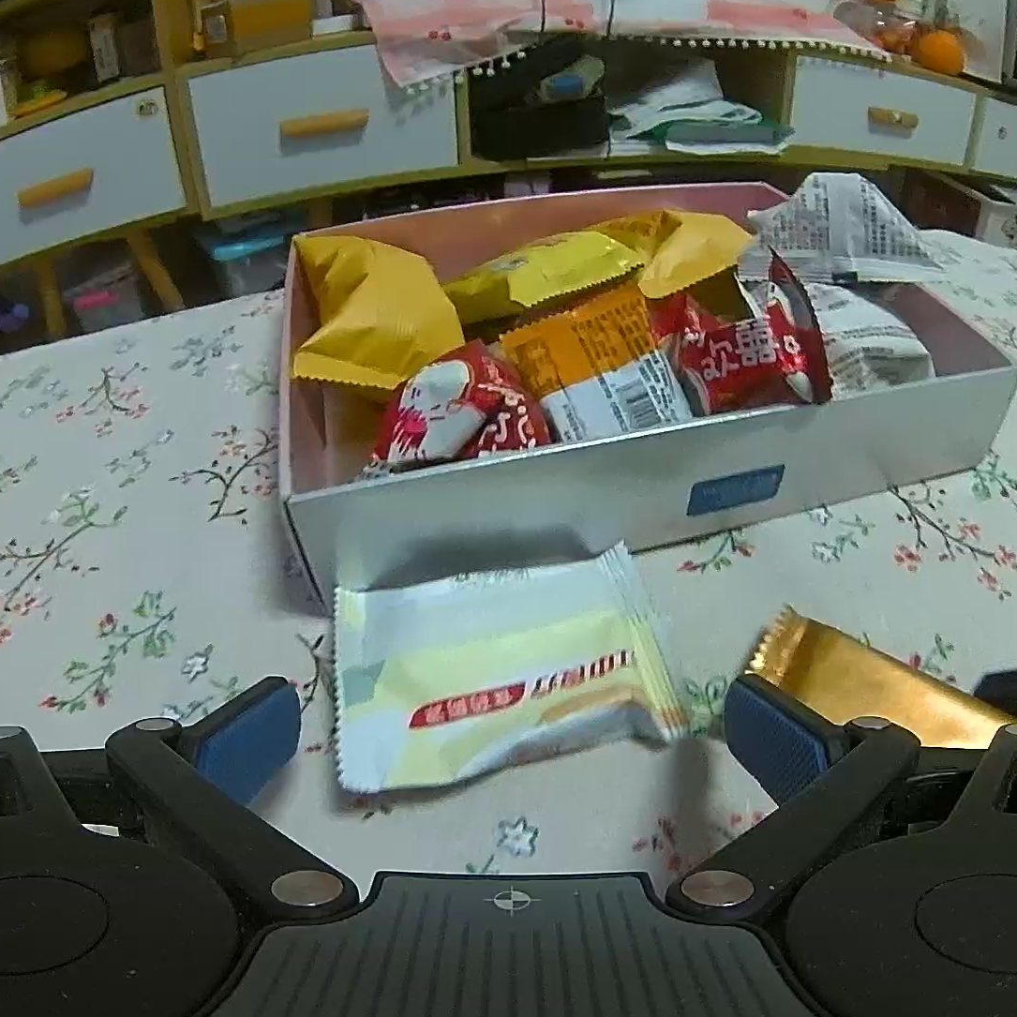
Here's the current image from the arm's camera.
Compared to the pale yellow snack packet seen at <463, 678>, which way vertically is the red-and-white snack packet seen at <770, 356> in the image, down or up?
up
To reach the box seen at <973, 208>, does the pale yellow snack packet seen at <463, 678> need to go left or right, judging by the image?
right
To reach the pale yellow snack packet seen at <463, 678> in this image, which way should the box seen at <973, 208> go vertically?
down
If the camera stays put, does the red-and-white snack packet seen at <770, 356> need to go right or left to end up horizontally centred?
left
